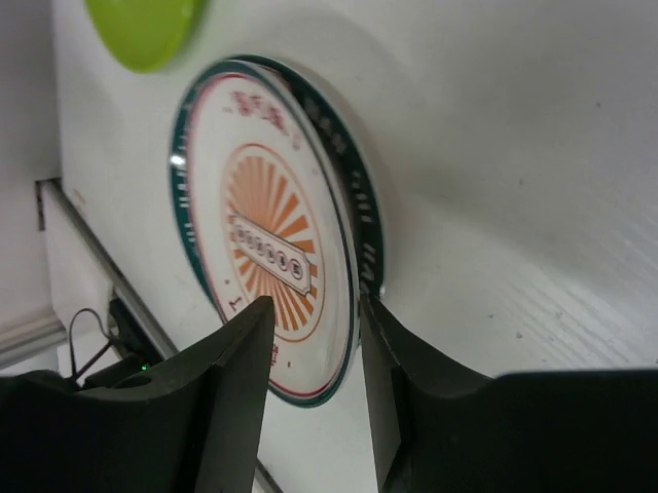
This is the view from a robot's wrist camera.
how far left-right is the white sunburst plate at (261,213) relative to the hand
Use cm. Round it. Answer: 3 left
The lime green plate at (142,31) sideways from the fingers: how far in cm? Round it. Answer: 12 left
In gripper-forward terms, how far away is the white sunburst plate at (261,213) from the tips in cm? Round it. Just the number. Answer: 8
How far forward is the lime green plate at (142,31), measured from the fingertips along where the gripper points in cm? Round it. Just the number. Answer: 20
